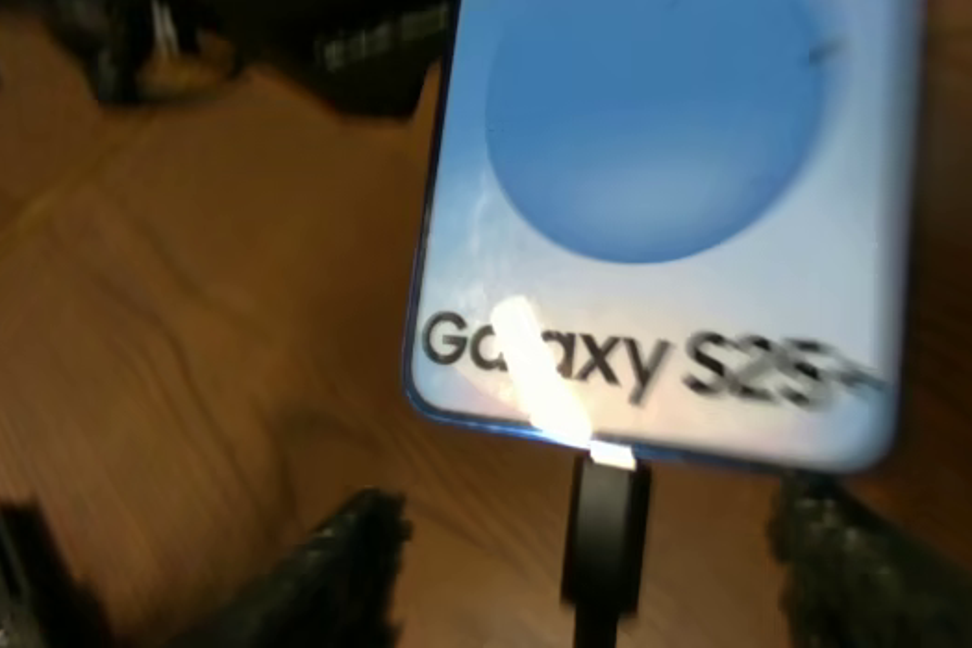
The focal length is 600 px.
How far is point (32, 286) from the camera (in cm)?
59.7
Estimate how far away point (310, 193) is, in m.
0.525
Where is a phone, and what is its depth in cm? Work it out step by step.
Pixel: (660, 289)
Edge pixels: (428, 191), (907, 229)
Size in pixels = √((907 - 428)² + (229 - 191)²) = 481 px
Actual size ≈ 7.5 cm
Distance from the camera = focal length × actual size / size in pixels = 600 × 7.5 / 481 = 9.4 cm
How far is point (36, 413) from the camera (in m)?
0.498
